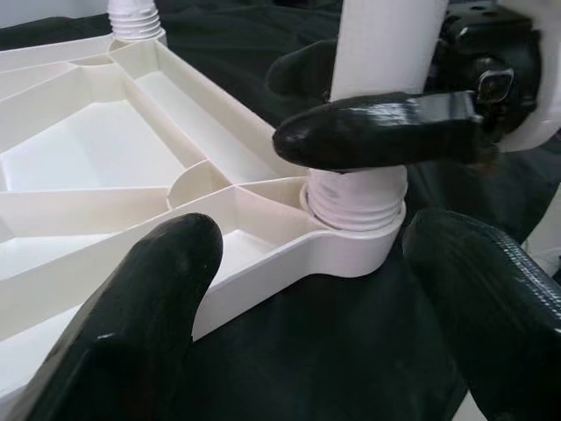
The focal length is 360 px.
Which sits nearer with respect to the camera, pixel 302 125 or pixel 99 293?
pixel 99 293

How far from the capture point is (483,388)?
0.068m

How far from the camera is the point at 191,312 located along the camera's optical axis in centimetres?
7.8

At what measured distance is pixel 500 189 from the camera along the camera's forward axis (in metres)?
0.228

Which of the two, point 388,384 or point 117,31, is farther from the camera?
point 117,31

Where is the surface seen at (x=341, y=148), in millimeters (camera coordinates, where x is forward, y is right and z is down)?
(115, 18, -20)

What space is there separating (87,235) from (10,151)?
0.369 ft

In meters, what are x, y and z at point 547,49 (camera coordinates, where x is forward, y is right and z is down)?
(0.111, 0.082, -0.050)

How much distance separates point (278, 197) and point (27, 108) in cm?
20.6

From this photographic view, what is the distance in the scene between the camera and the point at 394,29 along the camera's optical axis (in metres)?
0.101

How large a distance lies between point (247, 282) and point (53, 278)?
76mm

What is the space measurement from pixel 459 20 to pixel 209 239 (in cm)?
11.7

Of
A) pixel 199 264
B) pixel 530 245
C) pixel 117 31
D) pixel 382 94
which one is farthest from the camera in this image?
pixel 117 31

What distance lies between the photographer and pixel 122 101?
28.9cm

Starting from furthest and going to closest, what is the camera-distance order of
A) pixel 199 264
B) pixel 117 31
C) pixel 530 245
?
pixel 117 31 > pixel 530 245 > pixel 199 264

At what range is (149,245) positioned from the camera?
74 mm

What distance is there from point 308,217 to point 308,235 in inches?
0.47

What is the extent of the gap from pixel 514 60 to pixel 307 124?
0.230ft

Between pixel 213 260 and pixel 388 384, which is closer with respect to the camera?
pixel 213 260

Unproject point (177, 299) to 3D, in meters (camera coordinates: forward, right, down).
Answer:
(0.070, -0.021, 0.018)

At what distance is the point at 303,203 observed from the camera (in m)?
0.157

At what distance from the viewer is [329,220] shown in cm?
14.6

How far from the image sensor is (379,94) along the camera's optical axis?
111 mm
